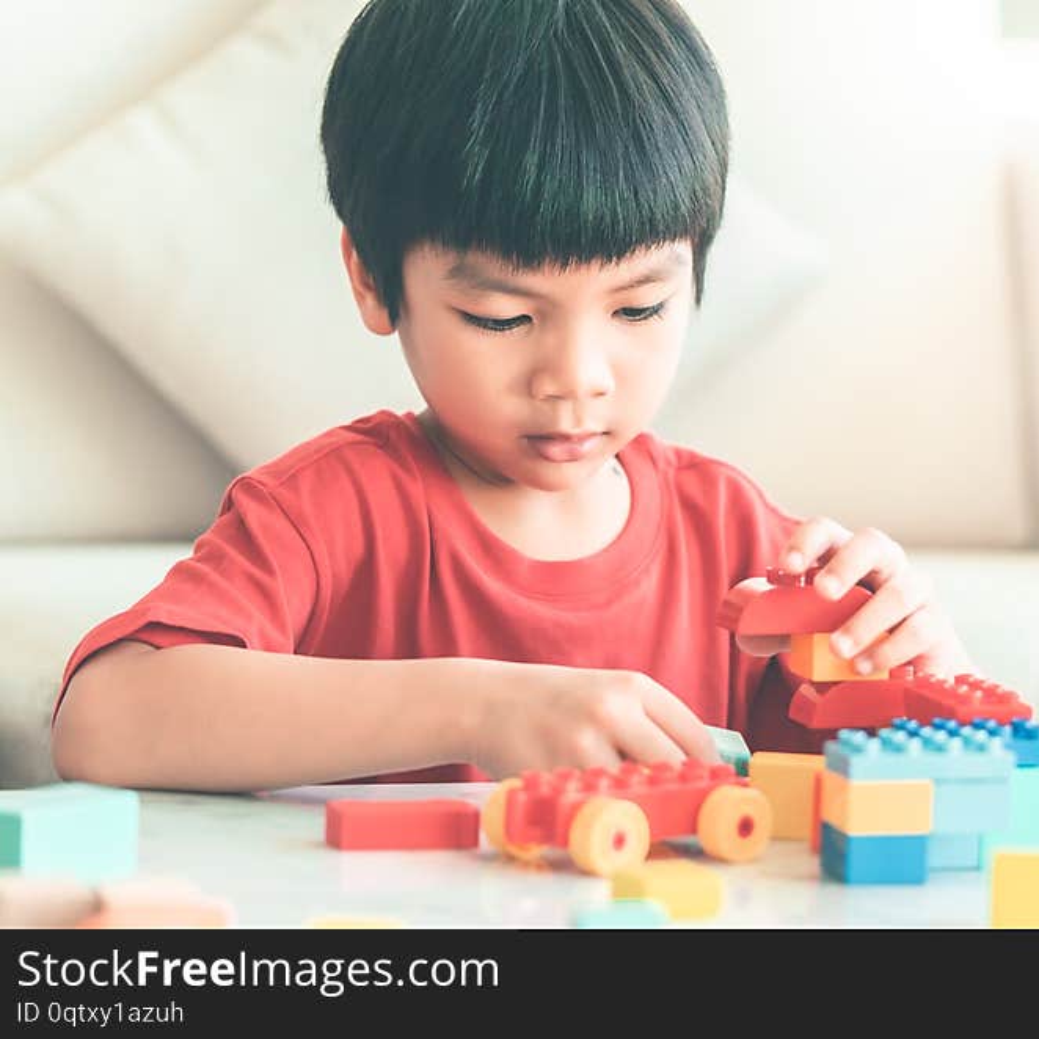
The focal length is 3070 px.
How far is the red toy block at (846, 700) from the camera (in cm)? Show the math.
Opposite edges: (789, 706), (904, 702)
Real size: about 3.8 cm
Size in the image = sqrt((904 - 789)^2 + (706 - 702)^2) = 115 px
Depth = focal length * real size / size in the image = 3070 * 3.8 / 115 = 101.4 cm
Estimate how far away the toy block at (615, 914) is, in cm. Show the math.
Opposite edges: (573, 915), (669, 915)
Real size: about 2.5 cm
Size in the image = 669 - 573 = 96 px
Depth = focal length * real size / size in the image = 3070 * 2.5 / 96 = 79.9 cm
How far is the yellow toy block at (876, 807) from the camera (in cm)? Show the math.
Opposite edges: (820, 800), (933, 812)
Real size: about 3.2 cm
Size in the image = sqrt((933 - 820)^2 + (812 - 800)^2) = 114 px
Depth = focal length * real size / size in the image = 3070 * 3.2 / 114 = 86.2 cm
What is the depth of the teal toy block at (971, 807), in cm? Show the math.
Opposite edges: (933, 807), (1008, 807)
Real size: about 2.1 cm
Size in the image = 1008 - 933 = 75 px
Depth = focal length * real size / size in the image = 3070 * 2.1 / 75 = 86.0 cm
